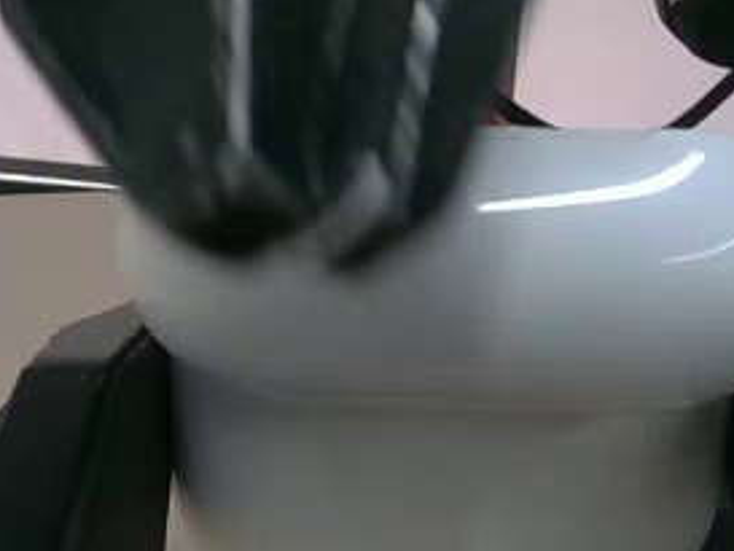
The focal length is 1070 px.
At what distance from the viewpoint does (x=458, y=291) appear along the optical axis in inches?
2.94

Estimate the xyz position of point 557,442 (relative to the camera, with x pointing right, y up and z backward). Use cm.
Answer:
(1.6, -1.4, -8.7)

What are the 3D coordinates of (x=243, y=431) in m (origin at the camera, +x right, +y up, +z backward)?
(-0.010, -0.013, -0.088)

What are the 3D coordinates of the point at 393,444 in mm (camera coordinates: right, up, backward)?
(2, -14, -88)

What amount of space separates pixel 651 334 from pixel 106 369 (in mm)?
40

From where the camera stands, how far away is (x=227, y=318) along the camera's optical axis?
0.077 meters

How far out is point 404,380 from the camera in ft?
0.259

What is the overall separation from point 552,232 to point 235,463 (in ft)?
0.112

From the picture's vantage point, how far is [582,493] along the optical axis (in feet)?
0.293

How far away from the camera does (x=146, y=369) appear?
85 millimetres

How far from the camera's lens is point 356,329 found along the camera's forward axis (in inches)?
3.02

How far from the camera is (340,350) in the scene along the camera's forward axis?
78 mm

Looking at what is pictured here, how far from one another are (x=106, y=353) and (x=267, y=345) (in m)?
0.013

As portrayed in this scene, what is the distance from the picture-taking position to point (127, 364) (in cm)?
8.1

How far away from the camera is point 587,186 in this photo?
0.251 ft
